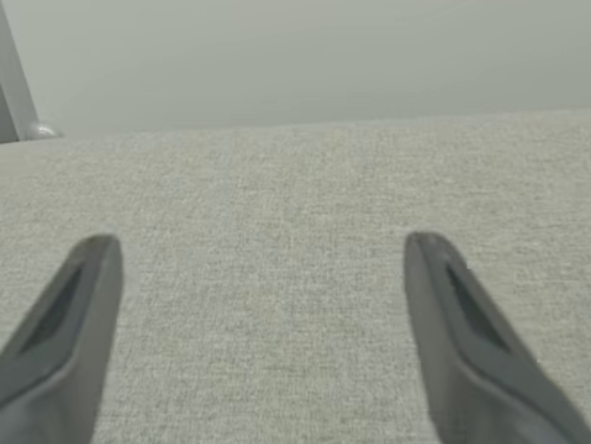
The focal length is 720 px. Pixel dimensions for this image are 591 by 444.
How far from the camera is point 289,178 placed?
1.143 feet

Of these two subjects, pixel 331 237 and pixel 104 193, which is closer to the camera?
pixel 331 237

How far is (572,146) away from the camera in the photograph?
35.6 cm

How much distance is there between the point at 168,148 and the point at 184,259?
0.406 feet

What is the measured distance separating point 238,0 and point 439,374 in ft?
1.86

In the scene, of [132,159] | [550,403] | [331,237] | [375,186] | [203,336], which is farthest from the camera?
[132,159]

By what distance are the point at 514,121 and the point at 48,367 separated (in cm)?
35.7

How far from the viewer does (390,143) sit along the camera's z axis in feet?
1.23

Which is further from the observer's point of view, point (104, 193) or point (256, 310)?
point (104, 193)

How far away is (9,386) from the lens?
0.246 feet

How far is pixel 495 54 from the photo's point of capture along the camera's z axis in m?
0.62

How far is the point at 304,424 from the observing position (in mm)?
223

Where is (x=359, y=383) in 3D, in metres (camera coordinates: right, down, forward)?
(0.021, 0.052, 0.234)

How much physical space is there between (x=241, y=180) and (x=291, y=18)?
31.1 cm

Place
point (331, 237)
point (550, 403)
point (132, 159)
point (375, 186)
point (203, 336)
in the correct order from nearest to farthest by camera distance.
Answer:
point (550, 403) → point (203, 336) → point (331, 237) → point (375, 186) → point (132, 159)

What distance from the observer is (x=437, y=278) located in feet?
0.32

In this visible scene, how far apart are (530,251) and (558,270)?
0.048 feet

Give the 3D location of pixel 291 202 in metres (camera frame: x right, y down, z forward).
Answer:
(-0.002, -0.009, 0.328)

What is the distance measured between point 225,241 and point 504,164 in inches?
5.43

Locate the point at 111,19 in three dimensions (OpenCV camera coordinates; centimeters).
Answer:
(-16.7, -18.5, 63.3)

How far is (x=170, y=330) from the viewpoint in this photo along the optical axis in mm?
262

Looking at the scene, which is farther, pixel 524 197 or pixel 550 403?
pixel 524 197

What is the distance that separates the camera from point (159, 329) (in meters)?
0.26
